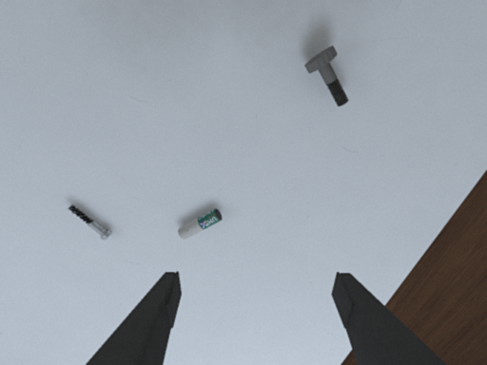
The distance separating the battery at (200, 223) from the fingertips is 5.4 inches.
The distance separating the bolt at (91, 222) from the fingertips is 8.7 inches.
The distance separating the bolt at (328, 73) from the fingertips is 6.3 inches.
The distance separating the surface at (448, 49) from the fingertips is 9.1 inches.
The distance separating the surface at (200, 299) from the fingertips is 9.3 inches.
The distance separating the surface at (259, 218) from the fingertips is 5.5 inches.
